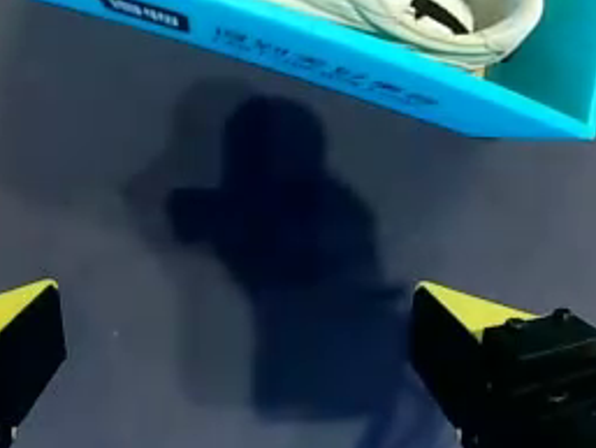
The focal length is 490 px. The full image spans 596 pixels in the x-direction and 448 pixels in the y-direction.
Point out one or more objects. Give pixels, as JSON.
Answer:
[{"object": "box", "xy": [253, 33]}]

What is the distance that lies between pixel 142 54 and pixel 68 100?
0.210ft

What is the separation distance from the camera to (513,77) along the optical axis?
0.334 metres

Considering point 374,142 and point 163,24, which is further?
point 374,142

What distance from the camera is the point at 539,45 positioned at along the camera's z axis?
30.4 cm

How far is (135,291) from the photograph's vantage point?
0.349 meters

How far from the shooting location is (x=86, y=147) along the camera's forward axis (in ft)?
1.053

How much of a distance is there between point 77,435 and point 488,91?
400mm

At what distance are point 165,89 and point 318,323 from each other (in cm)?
21.2

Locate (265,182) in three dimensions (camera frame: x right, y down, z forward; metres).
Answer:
(-0.023, -0.030, 0.351)

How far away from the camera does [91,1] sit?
0.253 m

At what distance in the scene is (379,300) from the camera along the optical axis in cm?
38.8

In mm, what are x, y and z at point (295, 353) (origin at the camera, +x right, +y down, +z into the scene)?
(0, 105, 383)

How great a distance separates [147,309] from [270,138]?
0.158 metres

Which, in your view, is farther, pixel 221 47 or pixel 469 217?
pixel 469 217

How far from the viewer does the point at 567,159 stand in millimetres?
402

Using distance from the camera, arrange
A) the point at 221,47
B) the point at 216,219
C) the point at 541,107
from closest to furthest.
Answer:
the point at 541,107 → the point at 221,47 → the point at 216,219

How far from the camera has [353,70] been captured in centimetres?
26.0
